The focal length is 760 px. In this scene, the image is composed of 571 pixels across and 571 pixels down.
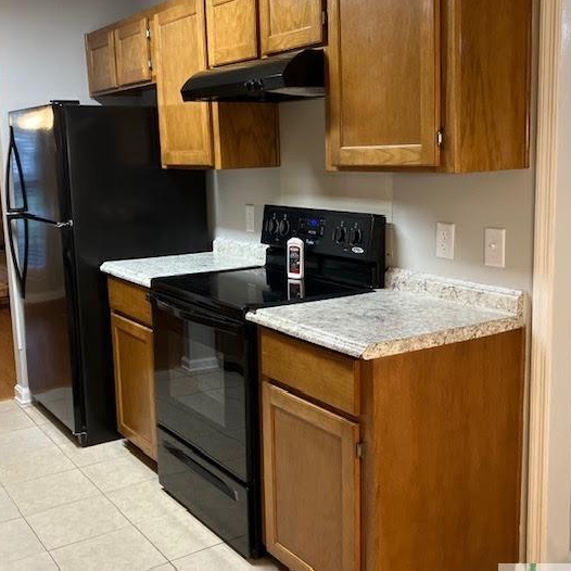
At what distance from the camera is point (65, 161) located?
3426 mm

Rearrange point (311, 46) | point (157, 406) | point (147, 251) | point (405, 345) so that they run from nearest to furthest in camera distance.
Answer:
point (405, 345)
point (311, 46)
point (157, 406)
point (147, 251)

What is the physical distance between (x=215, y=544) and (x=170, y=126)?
1.80m

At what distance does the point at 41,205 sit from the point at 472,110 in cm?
237

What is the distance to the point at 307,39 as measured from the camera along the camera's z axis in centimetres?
251

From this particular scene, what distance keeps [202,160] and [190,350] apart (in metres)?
0.89

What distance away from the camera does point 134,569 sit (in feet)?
8.48

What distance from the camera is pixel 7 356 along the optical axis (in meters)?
5.36

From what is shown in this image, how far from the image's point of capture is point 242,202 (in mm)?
3620

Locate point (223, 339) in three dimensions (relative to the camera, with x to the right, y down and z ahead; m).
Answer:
(-0.21, 0.18, 2.57)

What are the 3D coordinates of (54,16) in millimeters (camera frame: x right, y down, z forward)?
(-1260, -1468, 4112)

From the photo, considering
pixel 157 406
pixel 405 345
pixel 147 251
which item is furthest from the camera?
pixel 147 251

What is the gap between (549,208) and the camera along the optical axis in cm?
216

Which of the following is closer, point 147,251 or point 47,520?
point 47,520

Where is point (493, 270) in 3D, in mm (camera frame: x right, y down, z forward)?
(648, -46, 2352)

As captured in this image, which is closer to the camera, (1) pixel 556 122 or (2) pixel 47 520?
(1) pixel 556 122

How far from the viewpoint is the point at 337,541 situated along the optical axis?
2195 mm

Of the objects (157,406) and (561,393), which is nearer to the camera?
(561,393)

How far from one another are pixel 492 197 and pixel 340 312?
59 cm

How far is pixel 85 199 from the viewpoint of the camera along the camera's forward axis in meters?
3.49

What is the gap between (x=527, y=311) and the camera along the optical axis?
7.43 ft

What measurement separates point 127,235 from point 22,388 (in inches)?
51.5

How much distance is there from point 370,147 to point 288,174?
38.3 inches
